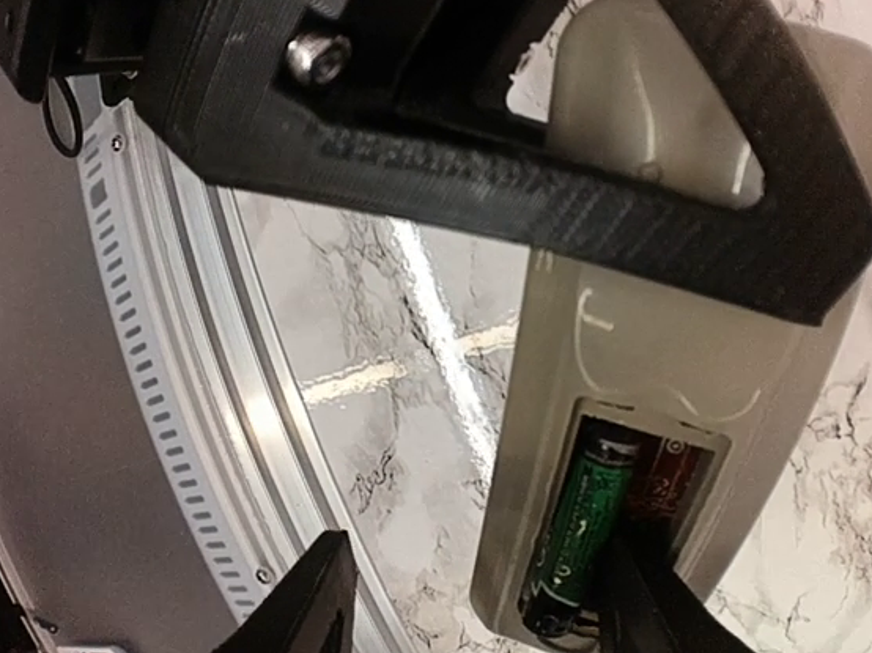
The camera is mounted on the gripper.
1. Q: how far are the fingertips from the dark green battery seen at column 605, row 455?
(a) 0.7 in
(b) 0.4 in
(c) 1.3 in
(c) 1.3 in
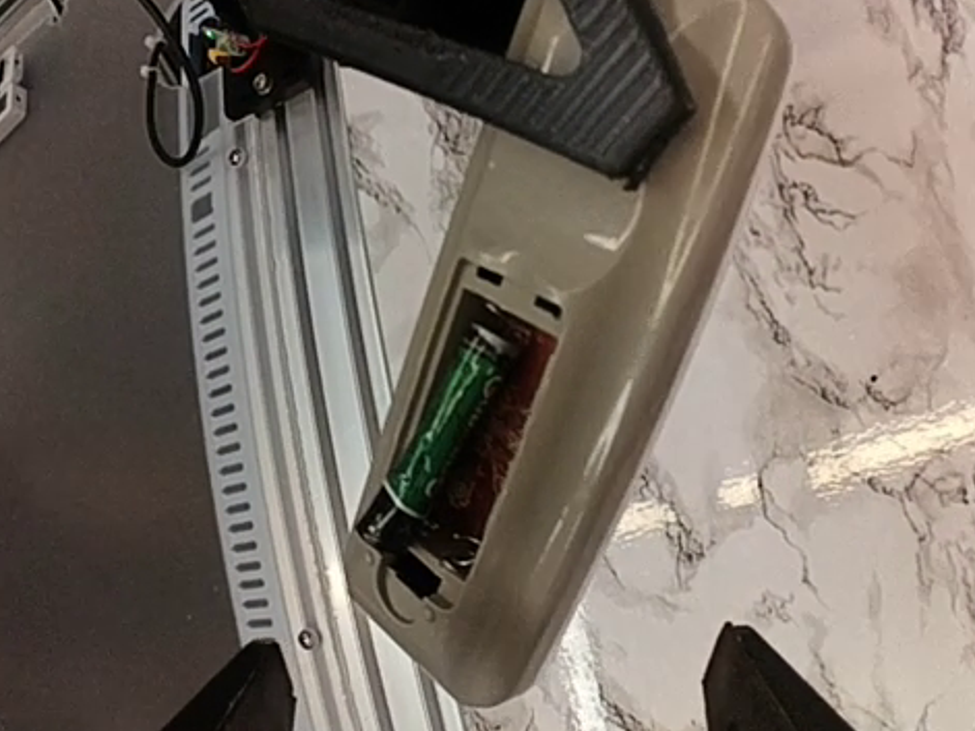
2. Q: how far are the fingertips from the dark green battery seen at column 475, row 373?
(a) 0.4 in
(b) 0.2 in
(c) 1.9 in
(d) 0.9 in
(c) 1.9 in
